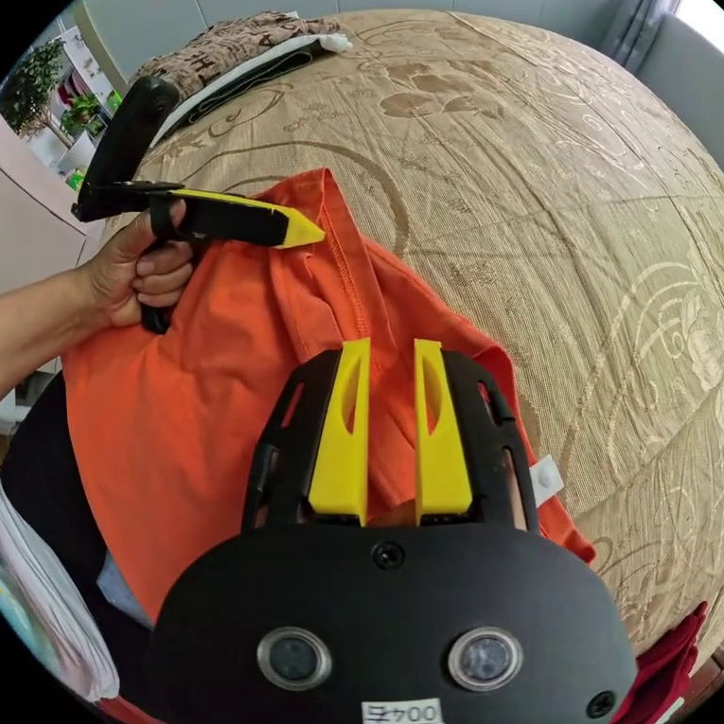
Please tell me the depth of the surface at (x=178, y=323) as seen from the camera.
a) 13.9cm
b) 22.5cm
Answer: b) 22.5cm
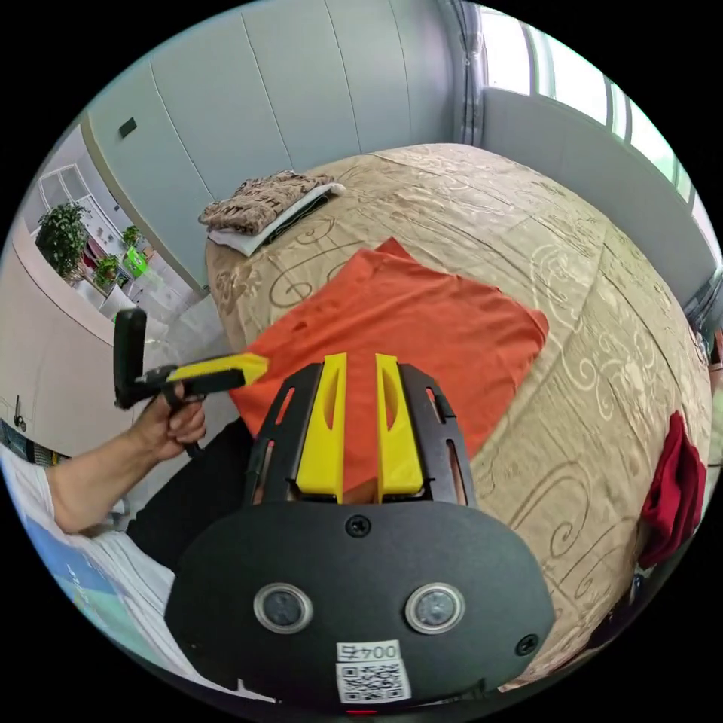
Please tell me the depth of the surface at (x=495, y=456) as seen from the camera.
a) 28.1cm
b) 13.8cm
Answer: a) 28.1cm
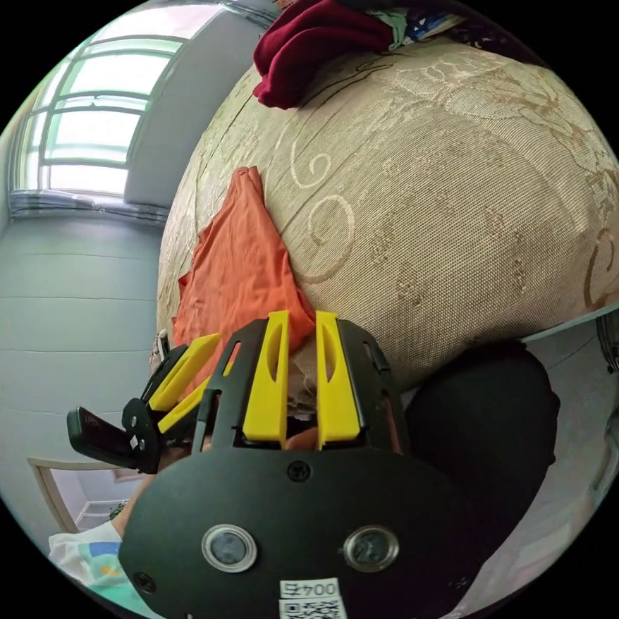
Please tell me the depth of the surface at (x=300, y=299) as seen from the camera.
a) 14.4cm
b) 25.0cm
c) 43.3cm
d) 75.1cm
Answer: b) 25.0cm
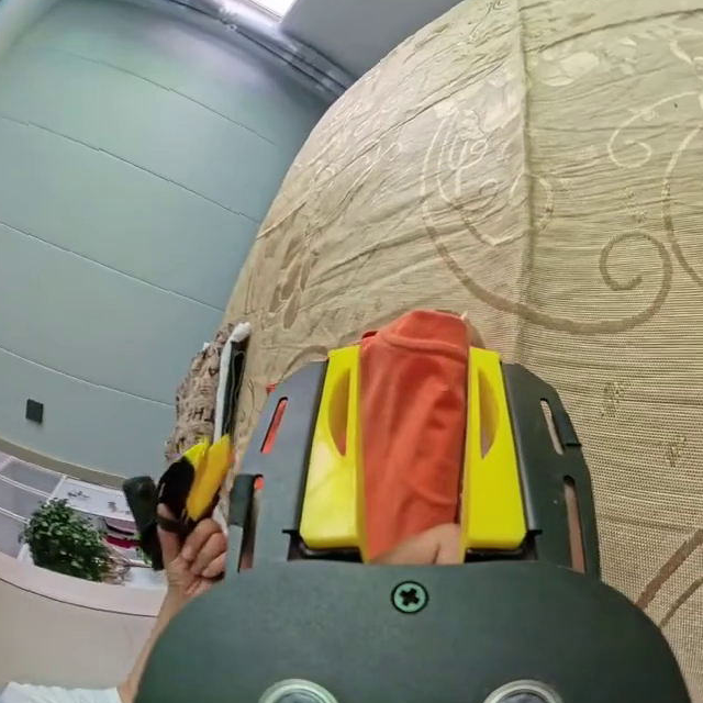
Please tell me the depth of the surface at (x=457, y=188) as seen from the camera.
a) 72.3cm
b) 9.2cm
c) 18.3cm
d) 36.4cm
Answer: d) 36.4cm
